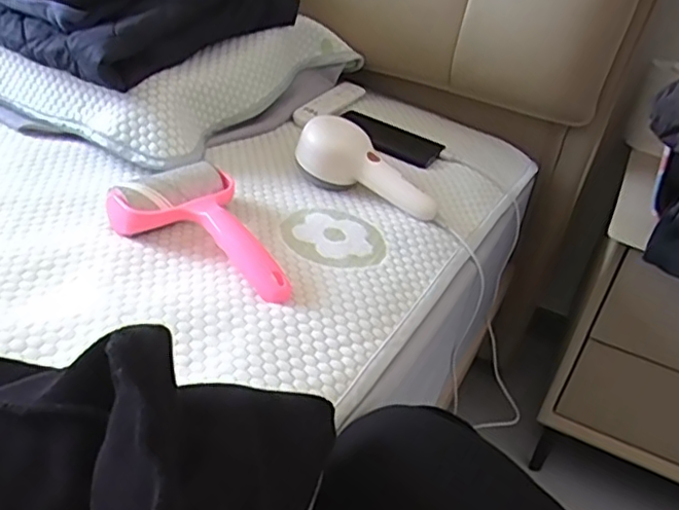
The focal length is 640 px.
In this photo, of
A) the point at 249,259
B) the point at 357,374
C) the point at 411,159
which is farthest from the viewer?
the point at 411,159

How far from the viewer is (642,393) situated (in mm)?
884

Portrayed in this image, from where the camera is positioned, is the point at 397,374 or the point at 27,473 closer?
the point at 27,473

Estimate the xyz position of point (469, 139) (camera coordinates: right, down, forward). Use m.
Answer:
(0.190, -0.169, 0.938)

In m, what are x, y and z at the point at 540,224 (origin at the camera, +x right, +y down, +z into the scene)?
(0.353, -0.053, 1.128)

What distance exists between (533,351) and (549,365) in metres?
0.045

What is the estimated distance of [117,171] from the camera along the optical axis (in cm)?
70.0

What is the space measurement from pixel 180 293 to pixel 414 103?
23.30 inches

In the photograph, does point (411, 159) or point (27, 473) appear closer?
point (27, 473)

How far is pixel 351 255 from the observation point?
615 mm

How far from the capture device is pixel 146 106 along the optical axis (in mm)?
697

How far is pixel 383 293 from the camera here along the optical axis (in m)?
0.576

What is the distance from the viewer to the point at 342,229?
65.0cm

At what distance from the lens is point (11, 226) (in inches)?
23.30

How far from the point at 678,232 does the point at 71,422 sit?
65.3 cm

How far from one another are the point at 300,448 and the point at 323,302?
0.682 feet

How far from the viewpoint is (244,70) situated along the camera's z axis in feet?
2.662

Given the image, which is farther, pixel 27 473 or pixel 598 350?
pixel 598 350

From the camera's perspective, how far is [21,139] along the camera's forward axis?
0.739m

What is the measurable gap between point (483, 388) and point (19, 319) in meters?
0.869

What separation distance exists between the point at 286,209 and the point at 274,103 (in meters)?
0.251

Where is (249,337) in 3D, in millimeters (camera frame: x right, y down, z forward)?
(-70, 64, 496)

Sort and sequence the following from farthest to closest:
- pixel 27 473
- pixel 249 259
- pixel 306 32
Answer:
pixel 306 32 > pixel 249 259 > pixel 27 473
